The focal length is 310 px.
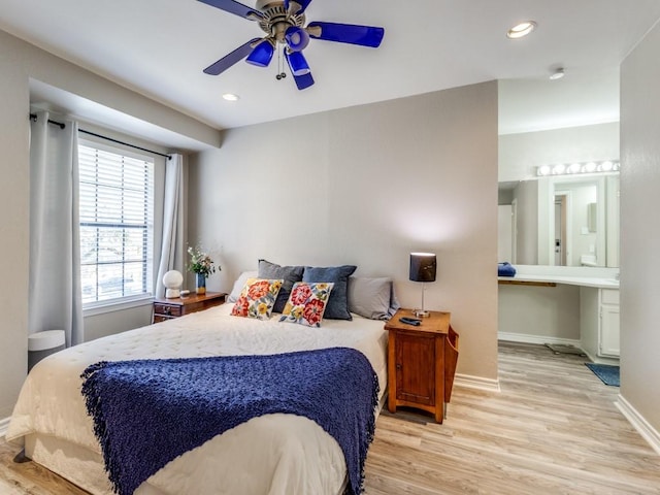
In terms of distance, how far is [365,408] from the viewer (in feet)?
5.83

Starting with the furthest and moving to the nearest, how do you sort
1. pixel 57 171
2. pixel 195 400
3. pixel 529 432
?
pixel 57 171, pixel 529 432, pixel 195 400

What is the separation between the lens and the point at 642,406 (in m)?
2.17

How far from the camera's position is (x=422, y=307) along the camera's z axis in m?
2.91

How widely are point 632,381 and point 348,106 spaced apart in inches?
134

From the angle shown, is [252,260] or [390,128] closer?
[390,128]

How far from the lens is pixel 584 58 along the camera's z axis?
7.88ft

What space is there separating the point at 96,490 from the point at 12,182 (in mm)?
2143

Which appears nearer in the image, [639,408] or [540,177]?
[639,408]

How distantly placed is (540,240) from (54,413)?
495 centimetres

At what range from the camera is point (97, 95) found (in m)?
2.67

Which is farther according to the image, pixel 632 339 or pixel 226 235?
pixel 226 235

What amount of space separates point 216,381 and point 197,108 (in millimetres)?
3032

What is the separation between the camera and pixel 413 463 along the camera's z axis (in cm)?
186

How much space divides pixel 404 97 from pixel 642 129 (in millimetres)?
1842

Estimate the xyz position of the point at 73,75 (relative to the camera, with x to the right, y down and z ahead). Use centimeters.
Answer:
(-208, -140, 250)

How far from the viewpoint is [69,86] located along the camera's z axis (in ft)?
8.11

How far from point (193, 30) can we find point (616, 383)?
4.60 meters

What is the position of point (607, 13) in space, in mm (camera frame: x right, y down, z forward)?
(1737, -1460, 1919)

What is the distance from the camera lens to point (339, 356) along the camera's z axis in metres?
1.84

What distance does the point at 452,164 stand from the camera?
9.52 ft

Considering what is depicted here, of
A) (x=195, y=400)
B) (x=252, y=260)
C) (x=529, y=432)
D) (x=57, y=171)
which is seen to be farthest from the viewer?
(x=252, y=260)

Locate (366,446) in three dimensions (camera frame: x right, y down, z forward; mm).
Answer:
(202, 1093, 1690)
